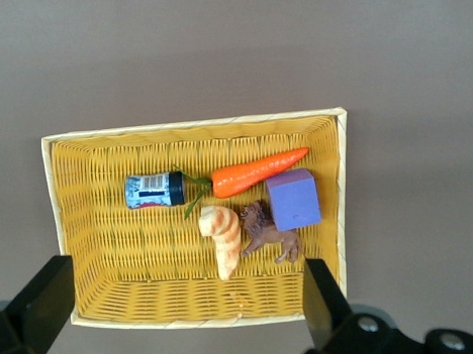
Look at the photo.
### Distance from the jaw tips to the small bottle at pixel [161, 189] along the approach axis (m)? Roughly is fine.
0.35 m

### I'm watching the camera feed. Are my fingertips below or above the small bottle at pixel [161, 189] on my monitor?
below

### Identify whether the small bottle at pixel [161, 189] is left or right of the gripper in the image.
left

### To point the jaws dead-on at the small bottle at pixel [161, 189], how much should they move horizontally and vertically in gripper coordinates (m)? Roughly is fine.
left 0.06 m, down 0.07 m

